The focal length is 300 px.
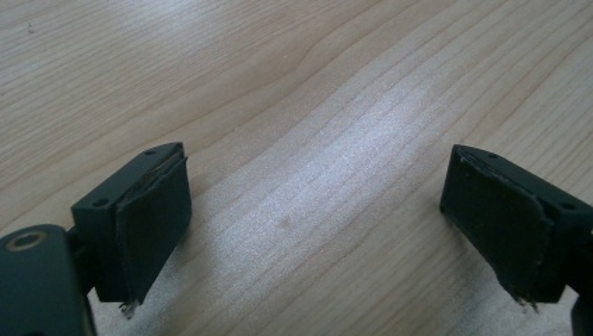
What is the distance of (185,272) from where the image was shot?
9.4 cm

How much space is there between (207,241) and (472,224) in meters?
0.079

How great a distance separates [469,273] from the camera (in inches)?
3.78

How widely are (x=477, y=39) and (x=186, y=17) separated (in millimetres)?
132

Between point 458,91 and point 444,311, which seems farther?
point 458,91

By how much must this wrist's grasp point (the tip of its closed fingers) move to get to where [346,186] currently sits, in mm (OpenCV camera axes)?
(8, -1, -7)

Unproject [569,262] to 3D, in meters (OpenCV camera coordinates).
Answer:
(0.057, 0.020, 0.063)

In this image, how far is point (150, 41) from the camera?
0.426ft

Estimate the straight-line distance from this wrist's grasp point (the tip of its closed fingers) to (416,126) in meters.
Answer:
0.043

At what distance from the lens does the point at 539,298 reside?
66mm

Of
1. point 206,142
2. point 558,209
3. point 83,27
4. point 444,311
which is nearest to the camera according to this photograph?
point 558,209

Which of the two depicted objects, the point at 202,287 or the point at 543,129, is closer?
the point at 202,287

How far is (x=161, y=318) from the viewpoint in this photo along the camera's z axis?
88 millimetres

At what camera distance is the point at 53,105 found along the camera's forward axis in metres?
0.116

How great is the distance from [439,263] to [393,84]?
71 millimetres

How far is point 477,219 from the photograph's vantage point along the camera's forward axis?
8.0 centimetres

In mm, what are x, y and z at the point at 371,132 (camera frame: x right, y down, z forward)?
(28, -14, 115)

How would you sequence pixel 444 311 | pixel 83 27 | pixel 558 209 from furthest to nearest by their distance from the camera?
pixel 83 27, pixel 444 311, pixel 558 209

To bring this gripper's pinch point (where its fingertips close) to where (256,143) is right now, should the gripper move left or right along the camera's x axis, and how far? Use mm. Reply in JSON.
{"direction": "left", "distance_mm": 24}

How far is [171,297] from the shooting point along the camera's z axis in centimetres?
9.1

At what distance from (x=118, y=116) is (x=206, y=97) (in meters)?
0.034

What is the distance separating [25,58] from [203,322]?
0.423 feet

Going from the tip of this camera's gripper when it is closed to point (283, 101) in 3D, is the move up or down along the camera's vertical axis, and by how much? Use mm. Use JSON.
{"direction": "up", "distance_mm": 34}

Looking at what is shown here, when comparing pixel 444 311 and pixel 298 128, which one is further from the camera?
pixel 298 128

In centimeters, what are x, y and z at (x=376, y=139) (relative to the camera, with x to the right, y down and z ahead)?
(3.0, -1.1, 11.4)

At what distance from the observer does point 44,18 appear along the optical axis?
133 mm

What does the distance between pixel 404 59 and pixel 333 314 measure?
0.105 metres
